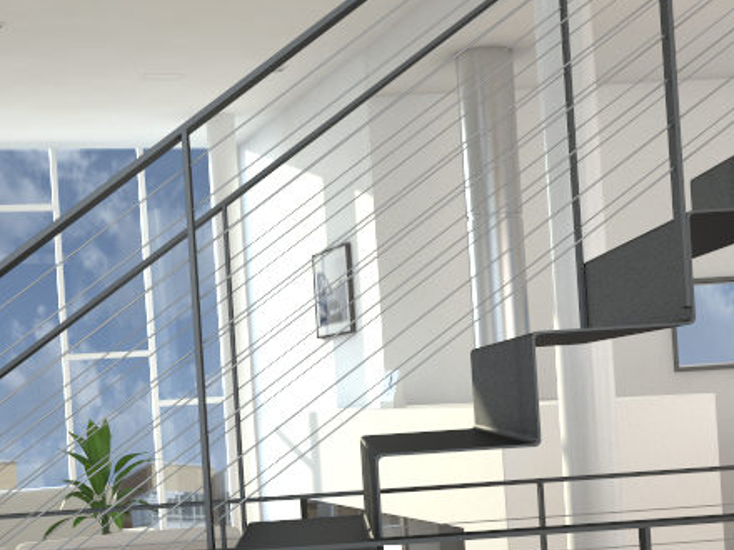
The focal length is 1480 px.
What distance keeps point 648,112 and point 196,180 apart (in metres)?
3.17

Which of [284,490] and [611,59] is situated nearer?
[611,59]

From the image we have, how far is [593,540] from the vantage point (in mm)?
3749

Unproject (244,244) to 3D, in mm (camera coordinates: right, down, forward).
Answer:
(-722, -178, 8781)

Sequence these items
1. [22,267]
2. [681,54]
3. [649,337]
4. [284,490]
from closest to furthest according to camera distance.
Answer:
[681,54] < [649,337] < [284,490] < [22,267]

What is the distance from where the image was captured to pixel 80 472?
843 centimetres

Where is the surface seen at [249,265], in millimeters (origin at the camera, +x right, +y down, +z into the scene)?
(-687, -50, 8700)

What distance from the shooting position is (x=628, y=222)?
6.52 m

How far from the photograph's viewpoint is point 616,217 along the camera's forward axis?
21.4 ft

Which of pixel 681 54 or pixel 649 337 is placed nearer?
pixel 681 54

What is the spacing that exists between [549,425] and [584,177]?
0.98 m

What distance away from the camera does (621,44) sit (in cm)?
579

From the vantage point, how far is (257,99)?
7.46 meters

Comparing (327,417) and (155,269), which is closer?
(327,417)

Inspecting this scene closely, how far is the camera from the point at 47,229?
2.18 meters

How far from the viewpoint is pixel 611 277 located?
2798mm

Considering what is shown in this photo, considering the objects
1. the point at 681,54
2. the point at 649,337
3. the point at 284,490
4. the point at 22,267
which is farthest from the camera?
the point at 22,267

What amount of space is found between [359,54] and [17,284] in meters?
2.85

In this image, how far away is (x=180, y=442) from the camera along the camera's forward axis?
8619 millimetres

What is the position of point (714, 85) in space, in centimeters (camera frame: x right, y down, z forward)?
(154, -83, 658)

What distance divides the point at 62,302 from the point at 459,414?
4.22m

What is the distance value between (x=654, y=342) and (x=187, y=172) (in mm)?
4574

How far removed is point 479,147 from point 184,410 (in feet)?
11.7
